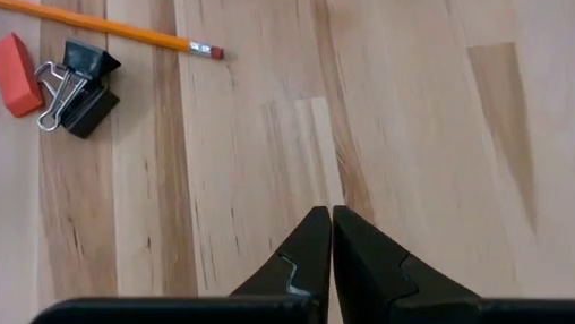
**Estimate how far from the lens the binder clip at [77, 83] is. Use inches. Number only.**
8.2

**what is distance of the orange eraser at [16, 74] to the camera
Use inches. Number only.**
8.4

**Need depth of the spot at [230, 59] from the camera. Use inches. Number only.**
8.5

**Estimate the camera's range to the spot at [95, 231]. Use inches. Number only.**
7.8

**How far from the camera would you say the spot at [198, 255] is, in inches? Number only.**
7.6

